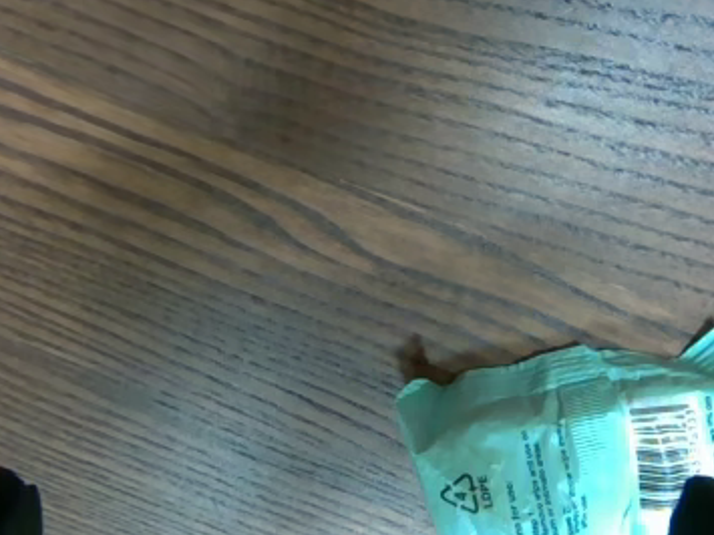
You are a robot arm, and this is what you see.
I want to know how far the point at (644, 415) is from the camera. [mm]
Approximately 146 millimetres.

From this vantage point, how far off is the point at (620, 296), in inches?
I'd estimate 6.2 inches.

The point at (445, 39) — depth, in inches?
I'd say 5.7 inches.

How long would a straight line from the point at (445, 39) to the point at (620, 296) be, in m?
Just about 0.073 metres.

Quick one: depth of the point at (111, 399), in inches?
7.0 inches.

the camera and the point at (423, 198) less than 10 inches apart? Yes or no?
Yes

